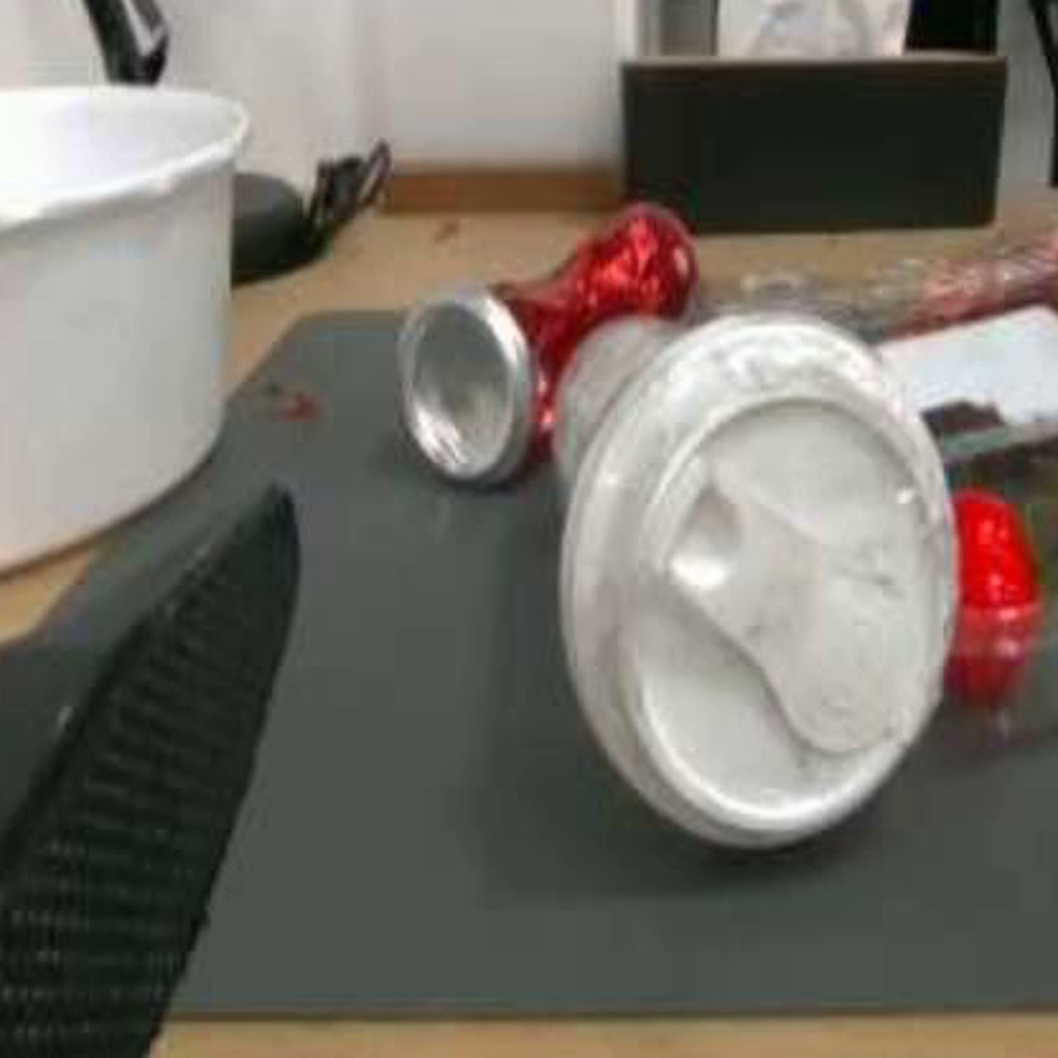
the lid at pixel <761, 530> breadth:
8.8 centimetres
